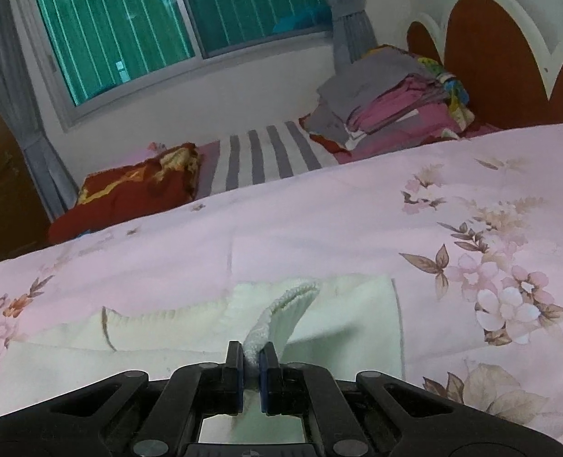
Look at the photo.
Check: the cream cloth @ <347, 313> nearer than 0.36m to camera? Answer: Yes.
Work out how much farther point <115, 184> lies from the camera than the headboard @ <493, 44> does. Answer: Roughly 0.364m.
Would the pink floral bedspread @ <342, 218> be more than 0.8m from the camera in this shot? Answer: No.
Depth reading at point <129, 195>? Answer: Roughly 1.120m.
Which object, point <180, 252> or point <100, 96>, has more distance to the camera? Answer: Point <100, 96>.
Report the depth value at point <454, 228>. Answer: Roughly 0.322m.
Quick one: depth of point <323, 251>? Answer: Roughly 0.332m.
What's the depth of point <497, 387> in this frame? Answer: Roughly 0.179m.
